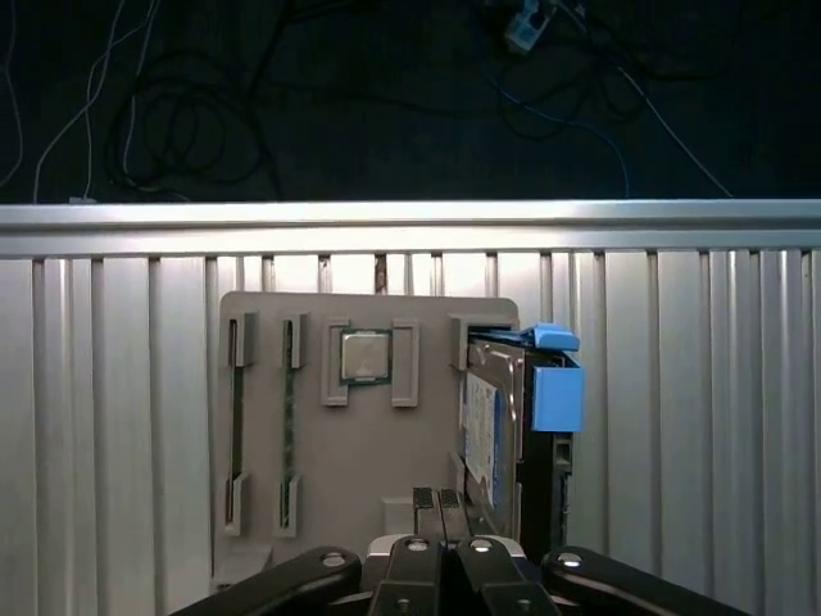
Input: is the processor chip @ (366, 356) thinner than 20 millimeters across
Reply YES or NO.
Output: NO
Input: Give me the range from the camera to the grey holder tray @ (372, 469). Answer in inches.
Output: 13.9 inches
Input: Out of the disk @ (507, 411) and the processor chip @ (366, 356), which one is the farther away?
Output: the processor chip
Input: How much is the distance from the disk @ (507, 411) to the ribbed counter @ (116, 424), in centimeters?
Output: 28.3 centimeters
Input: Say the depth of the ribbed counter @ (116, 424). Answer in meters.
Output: 0.354 meters
